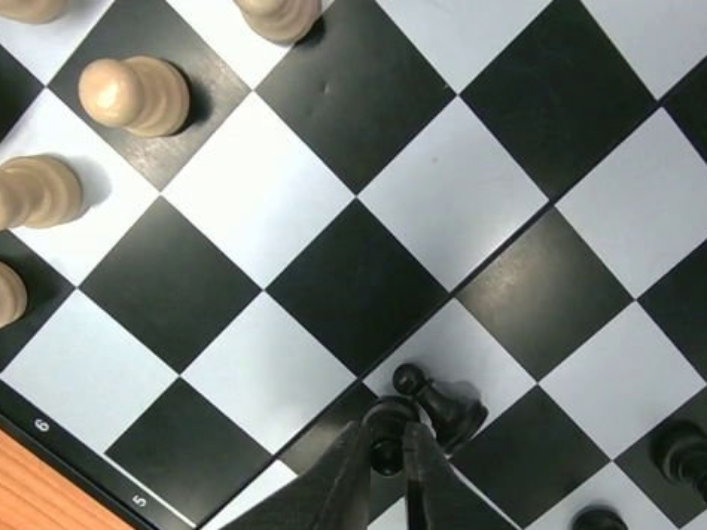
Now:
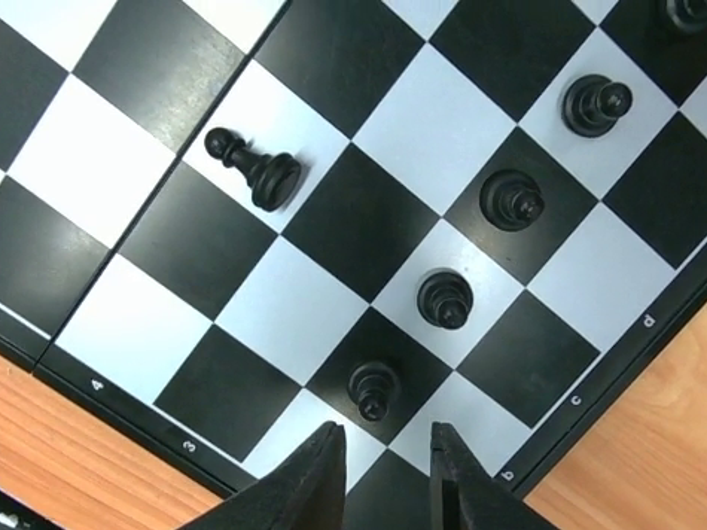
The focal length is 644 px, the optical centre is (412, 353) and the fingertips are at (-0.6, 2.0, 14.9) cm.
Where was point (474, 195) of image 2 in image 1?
[649, 444]
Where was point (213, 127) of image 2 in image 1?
[404, 361]
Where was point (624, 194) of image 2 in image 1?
out of view
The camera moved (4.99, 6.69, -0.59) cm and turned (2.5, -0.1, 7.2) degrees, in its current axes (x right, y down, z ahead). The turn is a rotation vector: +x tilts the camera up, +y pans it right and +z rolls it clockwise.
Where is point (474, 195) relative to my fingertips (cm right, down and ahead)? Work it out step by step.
Same point in image 1: (649, 444)
Lens distortion: small
With the camera's turn undone = (649, 444) rotated by (-2.5, 0.1, -7.2) degrees = (663, 442)
Disparity in y = 442 - 195 = 247 px
Pixels from centre = 442 - 353 = 89 px
Depth = (focal length * move down - pixels from centre * move ahead) / disparity = (644 * 6.69 - 89 * (-0.59)) / 247 = (4308.36 - (-52.51)) / 247 = 4360.87 / 247 = 17.7 cm
Right of the camera = (x - centre x) * depth / focal length = (474 - 412) * 17.7 / 644 = 1.7 cm
Down from the camera = (y - centre y) * depth / focal length = (195 - 353) * 17.7 / 644 = -4.3 cm
From the fingertips = (right, down, depth) - fingertips = (1.7, -4.3, 17.7) - (-0.6, 2.0, 14.9) = (2.3, -6.3, 2.8) cm
If I closed now, would that point be between the fingertips? no
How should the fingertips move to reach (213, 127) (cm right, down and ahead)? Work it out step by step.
Same point in image 1: (404, 361)
Lens distortion: small
With the camera's turn undone = (404, 361) rotated by (-2.5, 0.1, -7.2) degrees = (408, 390)
Disparity in y = 390 - 127 = 263 px
Pixels from centre = 390 - 353 = 37 px
Depth = (focal length * move down - pixels from centre * move ahead) / disparity = (644 * 6.69 - 37 * (-0.59)) / 263 = (4308.36 - (-21.83)) / 263 = 4330.19 / 263 = 16.5 cm
Right of the camera = (x - centre x) * depth / focal length = (213 - 412) * 16.5 / 644 = -5.1 cm
Down from the camera = (y - centre y) * depth / focal length = (127 - 353) * 16.5 / 644 = -5.8 cm
From the fingertips = (right, down, depth) - fingertips = (-5.1, -5.8, 16.5) - (-0.6, 2.0, 14.9) = (-4.5, -7.8, 1.6) cm
If I closed now, would that point be between the fingertips? no
